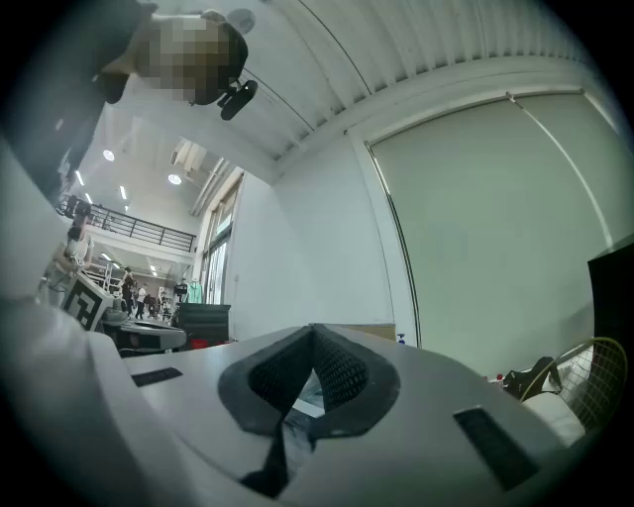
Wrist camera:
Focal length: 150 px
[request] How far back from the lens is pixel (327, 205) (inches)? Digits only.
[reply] 50.4
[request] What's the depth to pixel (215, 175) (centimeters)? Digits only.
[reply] 407.1
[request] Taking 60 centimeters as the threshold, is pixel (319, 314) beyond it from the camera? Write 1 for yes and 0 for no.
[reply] 1
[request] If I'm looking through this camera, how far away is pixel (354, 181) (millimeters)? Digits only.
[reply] 1160
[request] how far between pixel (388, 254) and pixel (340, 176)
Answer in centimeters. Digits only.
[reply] 83.9
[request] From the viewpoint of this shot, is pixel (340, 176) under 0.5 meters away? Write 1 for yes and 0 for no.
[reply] 0
